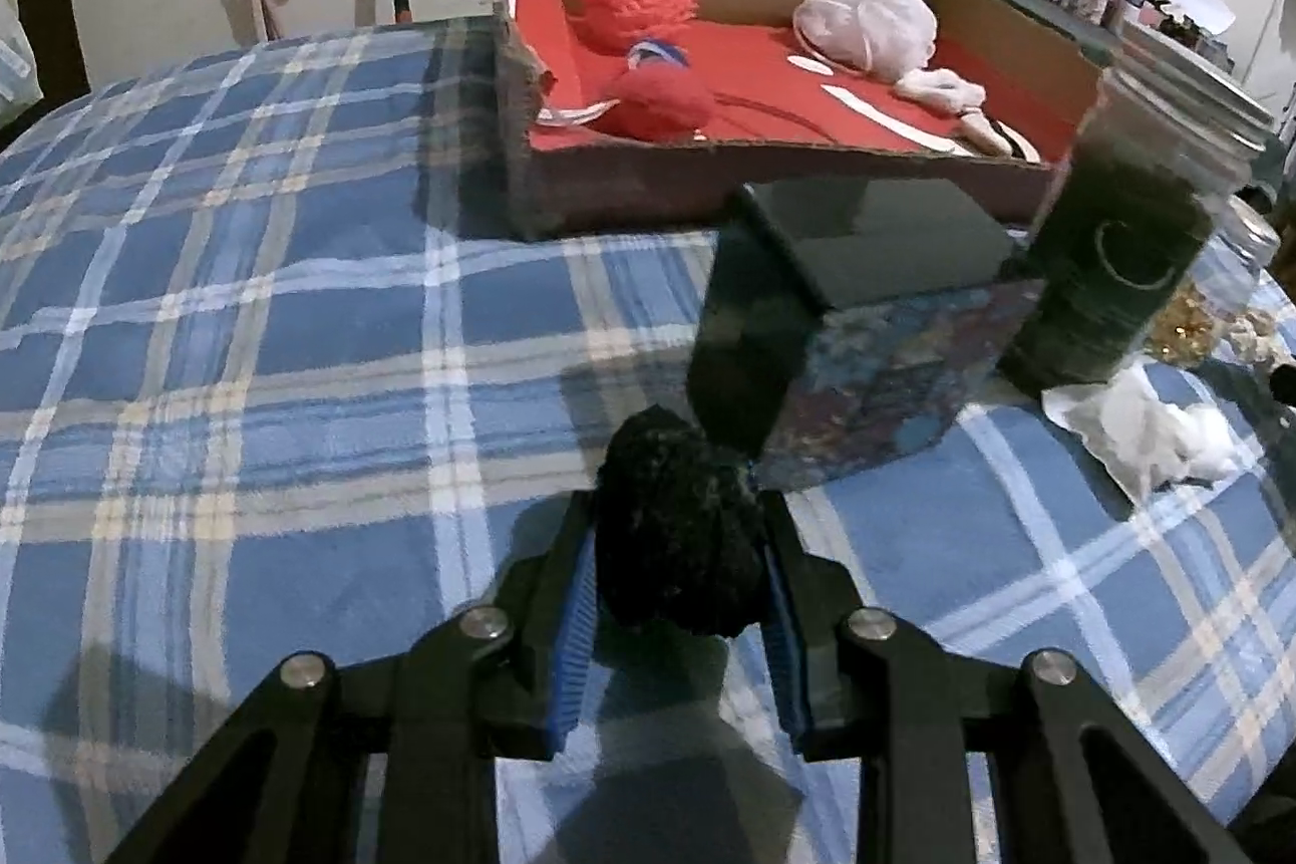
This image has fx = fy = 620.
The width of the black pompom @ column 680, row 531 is 3.0 cm.
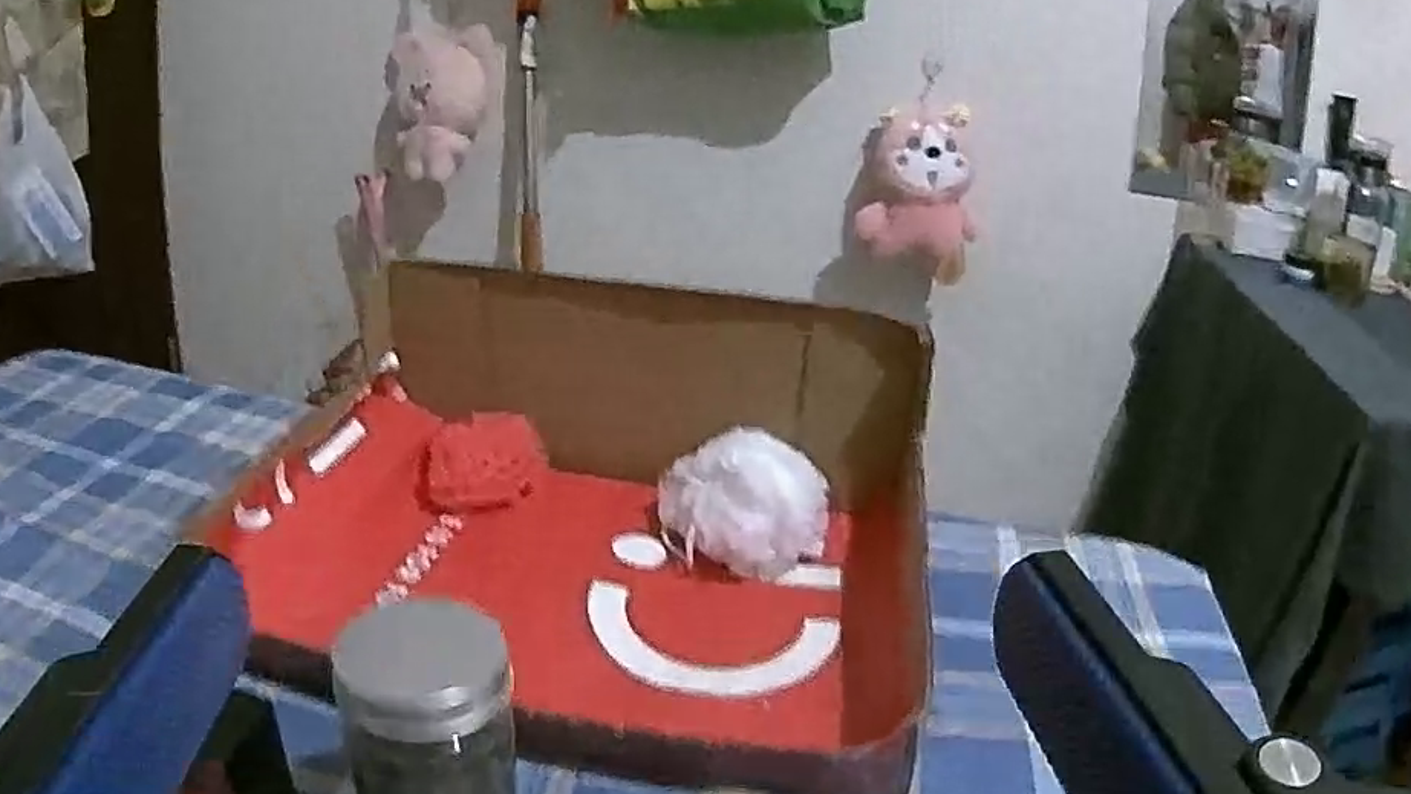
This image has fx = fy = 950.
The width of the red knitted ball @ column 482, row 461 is 7.8 cm.
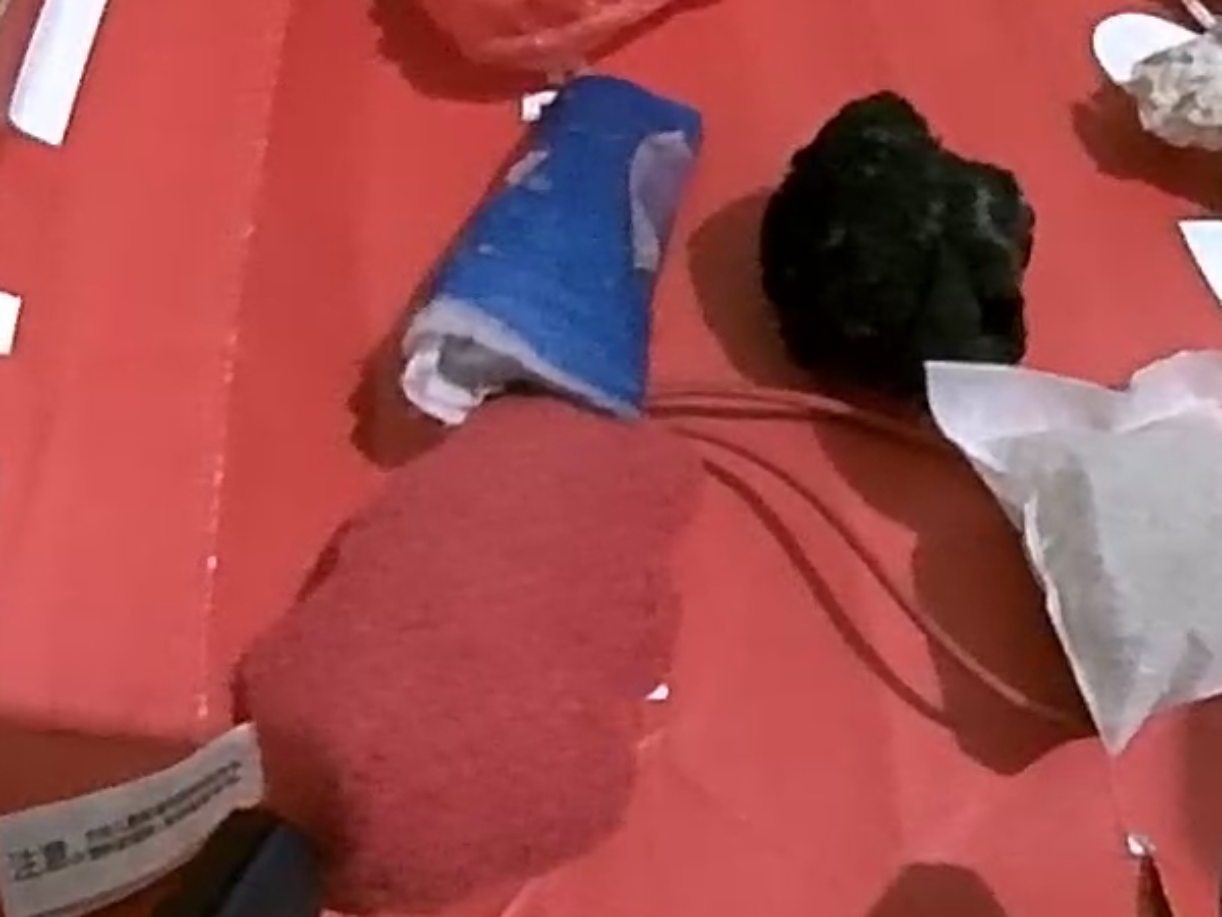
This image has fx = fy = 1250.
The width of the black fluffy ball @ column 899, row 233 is 4.2 cm.
